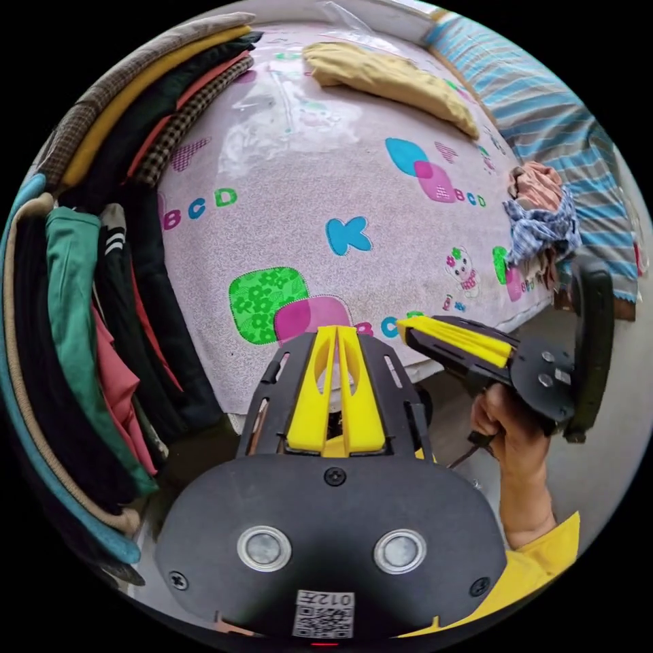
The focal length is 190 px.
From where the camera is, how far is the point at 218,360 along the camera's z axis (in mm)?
362

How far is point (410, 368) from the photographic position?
462 millimetres

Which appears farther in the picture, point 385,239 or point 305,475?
point 385,239

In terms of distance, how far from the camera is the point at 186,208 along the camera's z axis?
30.6cm

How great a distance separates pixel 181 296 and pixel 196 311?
52 millimetres

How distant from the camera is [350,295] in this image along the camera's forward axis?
1.341ft

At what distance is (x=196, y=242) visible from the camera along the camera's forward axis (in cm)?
32.2

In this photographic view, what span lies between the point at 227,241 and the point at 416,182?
51.5 centimetres

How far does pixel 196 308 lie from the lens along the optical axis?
1.142ft

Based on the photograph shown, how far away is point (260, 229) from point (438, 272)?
1.471 feet

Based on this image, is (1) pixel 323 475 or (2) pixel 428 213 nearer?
(1) pixel 323 475

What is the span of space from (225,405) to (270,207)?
0.460 meters

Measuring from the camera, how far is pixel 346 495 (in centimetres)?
4.3

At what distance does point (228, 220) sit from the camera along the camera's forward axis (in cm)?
32.4

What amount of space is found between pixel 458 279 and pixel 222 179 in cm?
65.9

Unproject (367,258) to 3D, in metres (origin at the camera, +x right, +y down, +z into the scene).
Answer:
(0.088, -0.170, 0.408)

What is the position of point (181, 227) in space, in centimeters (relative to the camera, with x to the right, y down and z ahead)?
(-33.0, -23.7, 31.4)

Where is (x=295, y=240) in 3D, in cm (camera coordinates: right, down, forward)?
(-7.0, -19.4, 37.1)

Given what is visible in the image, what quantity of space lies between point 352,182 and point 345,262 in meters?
0.211

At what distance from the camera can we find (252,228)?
0.345 m
